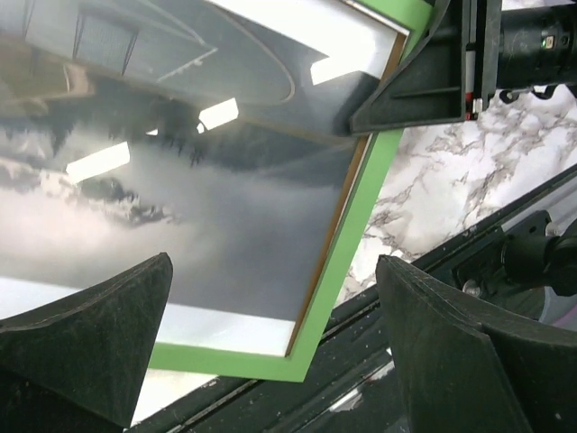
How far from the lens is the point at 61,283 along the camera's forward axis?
9.90 inches

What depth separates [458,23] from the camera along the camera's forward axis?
238 millimetres

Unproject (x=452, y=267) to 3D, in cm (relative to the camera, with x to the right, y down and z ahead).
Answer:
(20.2, 5.9, 44.0)

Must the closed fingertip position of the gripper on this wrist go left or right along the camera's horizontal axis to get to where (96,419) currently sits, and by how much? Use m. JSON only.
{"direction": "left", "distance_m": 0.044}

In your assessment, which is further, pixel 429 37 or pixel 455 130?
pixel 455 130

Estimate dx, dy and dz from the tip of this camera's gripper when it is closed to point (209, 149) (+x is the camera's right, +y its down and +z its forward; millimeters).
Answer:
(-53, -71, 110)

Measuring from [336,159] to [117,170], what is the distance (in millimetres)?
165

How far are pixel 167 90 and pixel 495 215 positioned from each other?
0.441 metres

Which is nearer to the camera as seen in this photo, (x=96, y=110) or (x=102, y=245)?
(x=96, y=110)

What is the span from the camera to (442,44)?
0.248 metres

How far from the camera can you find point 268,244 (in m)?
0.295

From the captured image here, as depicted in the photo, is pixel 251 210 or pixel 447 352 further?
pixel 251 210

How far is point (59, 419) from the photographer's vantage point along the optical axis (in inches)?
2.99

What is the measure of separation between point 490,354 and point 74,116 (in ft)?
0.841

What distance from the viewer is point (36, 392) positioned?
6.8 cm

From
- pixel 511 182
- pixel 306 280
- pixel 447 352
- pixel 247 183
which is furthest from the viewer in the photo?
pixel 511 182

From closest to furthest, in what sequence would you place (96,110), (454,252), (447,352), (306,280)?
(447,352), (96,110), (306,280), (454,252)

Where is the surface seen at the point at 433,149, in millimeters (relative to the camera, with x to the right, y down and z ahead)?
(179, -90, 441)

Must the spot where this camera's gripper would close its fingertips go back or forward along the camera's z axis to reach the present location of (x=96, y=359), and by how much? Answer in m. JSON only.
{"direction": "back", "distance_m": 0.059}

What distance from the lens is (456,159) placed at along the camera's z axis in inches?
17.92

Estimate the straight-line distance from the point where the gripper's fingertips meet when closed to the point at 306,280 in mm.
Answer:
170

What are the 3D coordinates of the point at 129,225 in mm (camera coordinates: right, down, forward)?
(-118, 3, 256)

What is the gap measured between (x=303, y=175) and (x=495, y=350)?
0.754 ft

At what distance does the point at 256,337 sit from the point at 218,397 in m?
0.069

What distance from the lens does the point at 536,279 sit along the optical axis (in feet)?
1.378

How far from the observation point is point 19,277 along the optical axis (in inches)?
9.52

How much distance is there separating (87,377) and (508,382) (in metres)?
0.092
